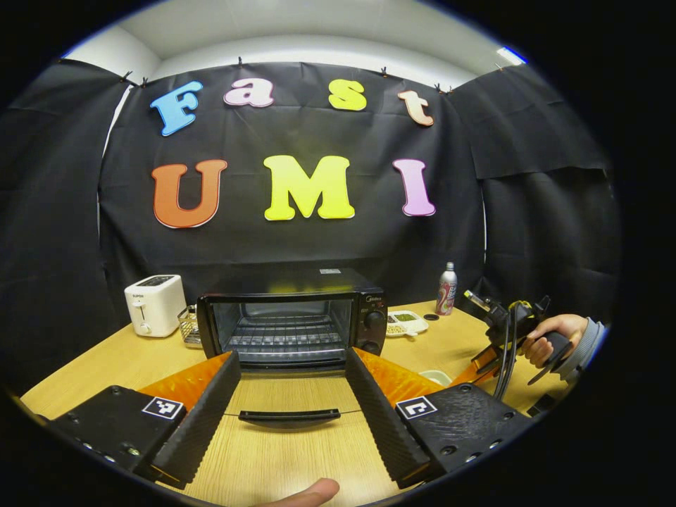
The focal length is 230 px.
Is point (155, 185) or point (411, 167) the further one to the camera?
point (411, 167)

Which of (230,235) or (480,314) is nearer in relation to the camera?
(230,235)

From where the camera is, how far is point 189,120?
0.626 meters

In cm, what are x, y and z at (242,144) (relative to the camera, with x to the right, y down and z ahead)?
(-34.3, -48.2, 71.3)

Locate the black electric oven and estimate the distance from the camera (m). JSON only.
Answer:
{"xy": [293, 318], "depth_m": 0.547}

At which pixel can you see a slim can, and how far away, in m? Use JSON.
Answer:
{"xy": [447, 289], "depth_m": 0.608}

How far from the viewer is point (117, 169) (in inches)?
20.15

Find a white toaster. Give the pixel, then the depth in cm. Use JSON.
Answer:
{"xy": [154, 303], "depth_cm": 39.3}

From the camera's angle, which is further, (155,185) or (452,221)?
(452,221)

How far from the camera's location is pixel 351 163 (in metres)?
0.837

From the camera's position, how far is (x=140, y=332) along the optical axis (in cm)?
37.2

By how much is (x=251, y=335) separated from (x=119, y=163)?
3.079 feet

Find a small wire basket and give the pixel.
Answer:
(190,326)

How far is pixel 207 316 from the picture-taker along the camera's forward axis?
311 mm

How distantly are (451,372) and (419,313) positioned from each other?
0.320 m

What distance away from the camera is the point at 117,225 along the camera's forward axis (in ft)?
1.757

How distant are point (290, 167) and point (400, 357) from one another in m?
0.766

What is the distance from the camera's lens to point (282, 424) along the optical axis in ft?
0.669

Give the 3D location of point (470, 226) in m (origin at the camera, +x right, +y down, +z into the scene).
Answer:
(0.628, -0.143, 0.916)

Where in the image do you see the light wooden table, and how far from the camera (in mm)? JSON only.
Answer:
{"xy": [122, 362], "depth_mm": 250}

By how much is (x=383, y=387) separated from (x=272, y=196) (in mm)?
768

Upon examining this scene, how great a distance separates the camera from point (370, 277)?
0.827 m
